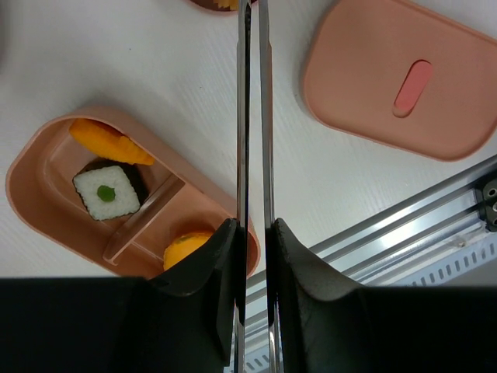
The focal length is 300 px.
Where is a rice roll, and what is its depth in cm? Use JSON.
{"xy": [111, 189], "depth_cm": 22.7}
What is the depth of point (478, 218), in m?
0.33
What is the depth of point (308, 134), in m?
0.26
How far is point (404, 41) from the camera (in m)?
0.23
